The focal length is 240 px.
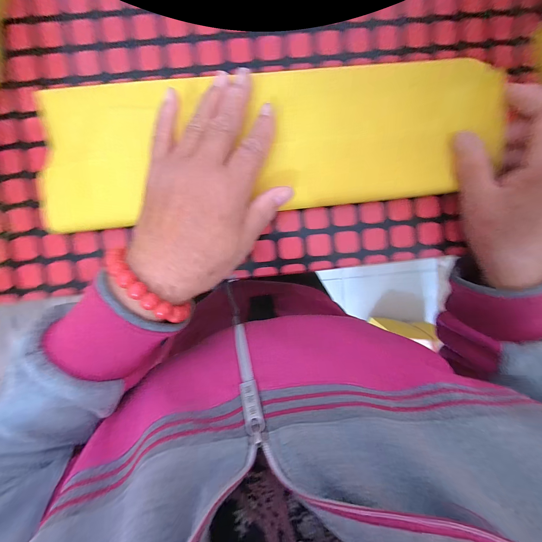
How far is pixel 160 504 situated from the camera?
121 millimetres

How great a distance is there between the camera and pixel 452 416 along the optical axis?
6.16 inches

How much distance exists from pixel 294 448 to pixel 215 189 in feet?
0.554

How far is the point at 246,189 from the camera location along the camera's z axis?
162 millimetres

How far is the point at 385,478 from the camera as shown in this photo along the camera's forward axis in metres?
0.133

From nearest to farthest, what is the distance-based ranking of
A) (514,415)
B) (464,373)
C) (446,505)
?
1. (446,505)
2. (514,415)
3. (464,373)

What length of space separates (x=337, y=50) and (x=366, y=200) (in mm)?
133

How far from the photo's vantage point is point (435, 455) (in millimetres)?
142

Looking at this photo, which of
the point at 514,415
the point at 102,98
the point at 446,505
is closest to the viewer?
the point at 446,505

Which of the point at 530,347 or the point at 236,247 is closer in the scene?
the point at 236,247

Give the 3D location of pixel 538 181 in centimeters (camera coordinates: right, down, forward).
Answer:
(18.5, -6.2, 16.7)

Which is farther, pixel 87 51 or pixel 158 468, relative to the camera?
pixel 87 51

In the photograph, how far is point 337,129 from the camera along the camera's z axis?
20.6 cm

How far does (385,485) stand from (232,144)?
8.78 inches

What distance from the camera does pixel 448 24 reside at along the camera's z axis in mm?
213

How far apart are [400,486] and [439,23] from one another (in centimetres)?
35.5

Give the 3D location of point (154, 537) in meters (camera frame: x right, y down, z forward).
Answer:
(-0.054, 0.123, 0.111)

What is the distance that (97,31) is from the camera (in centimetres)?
21.0

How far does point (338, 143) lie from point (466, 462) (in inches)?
9.31

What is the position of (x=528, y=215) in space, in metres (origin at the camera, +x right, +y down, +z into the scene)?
(0.185, -0.040, 0.174)

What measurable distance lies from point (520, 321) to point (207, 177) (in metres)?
0.288

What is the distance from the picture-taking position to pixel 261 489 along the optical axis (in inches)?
5.67

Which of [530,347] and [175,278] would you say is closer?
[175,278]
